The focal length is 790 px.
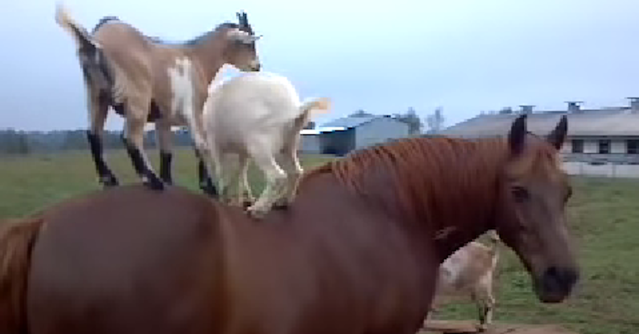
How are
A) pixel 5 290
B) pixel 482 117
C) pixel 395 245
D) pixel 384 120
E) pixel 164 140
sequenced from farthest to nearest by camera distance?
pixel 482 117 → pixel 384 120 → pixel 164 140 → pixel 395 245 → pixel 5 290

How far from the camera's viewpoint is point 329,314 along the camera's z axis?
2.20m

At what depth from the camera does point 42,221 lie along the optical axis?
79.1 inches

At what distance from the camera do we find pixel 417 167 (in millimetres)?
2545

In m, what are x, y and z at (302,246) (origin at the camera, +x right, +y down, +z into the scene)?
(-0.05, 0.23, 2.23)

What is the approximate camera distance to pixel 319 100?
3.29 metres

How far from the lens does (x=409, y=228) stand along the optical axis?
2.52 meters

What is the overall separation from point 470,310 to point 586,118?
103ft

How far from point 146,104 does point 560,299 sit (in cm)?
153

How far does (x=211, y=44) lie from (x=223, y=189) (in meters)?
0.59

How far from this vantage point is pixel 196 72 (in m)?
2.99

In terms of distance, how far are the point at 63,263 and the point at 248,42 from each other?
1.62 meters

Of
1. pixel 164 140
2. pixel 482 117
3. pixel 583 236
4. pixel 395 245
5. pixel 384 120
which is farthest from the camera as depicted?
pixel 482 117

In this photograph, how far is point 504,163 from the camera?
253 centimetres

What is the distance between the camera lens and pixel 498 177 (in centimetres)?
254

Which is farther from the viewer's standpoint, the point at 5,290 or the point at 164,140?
the point at 164,140

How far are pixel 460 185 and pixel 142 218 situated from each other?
109 centimetres

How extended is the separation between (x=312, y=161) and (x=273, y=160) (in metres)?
3.13

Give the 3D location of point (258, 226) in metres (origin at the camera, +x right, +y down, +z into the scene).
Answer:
(-0.17, 0.16, 2.18)

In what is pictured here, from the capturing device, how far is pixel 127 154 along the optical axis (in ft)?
8.93

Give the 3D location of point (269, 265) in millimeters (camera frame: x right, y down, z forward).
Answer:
(-135, 262, 2115)

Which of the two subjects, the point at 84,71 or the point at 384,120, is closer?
the point at 84,71

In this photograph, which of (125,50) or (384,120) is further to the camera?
(384,120)
